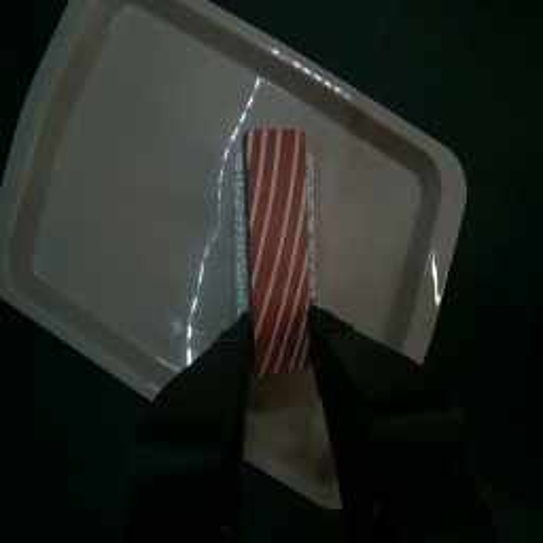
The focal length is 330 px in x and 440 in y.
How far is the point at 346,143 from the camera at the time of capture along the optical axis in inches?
6.92

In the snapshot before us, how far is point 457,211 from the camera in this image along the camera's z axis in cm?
16.7

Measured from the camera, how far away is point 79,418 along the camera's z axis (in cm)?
17.5

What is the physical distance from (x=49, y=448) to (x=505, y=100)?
279 mm

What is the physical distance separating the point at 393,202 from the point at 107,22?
16.6 cm

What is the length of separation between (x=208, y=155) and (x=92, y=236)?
0.07 metres

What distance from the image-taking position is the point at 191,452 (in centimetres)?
7.0

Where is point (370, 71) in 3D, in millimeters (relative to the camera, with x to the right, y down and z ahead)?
(52, -81, 176)

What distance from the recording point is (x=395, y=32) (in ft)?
0.58

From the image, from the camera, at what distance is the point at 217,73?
0.17m

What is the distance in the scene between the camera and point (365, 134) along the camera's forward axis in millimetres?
174

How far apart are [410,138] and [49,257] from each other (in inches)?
7.59

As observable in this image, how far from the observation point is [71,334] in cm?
16.4

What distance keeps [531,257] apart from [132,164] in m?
0.21

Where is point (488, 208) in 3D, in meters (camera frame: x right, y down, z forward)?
(0.114, -0.026, 0.174)

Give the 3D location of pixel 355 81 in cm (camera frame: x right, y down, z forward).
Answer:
(4.4, -7.7, 17.6)

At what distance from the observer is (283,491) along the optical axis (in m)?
0.17

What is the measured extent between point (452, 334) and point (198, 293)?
13.5cm
